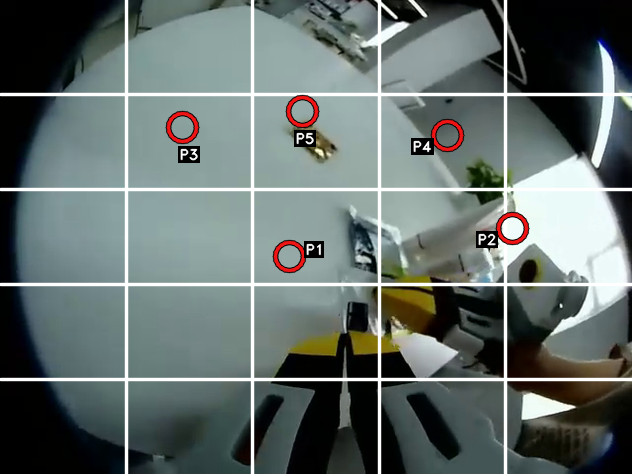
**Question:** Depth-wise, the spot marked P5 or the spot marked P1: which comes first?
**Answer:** The spot marked P1

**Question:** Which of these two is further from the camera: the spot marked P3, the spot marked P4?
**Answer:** The spot marked P4

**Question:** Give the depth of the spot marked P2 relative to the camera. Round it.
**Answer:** Roughly 167 cm

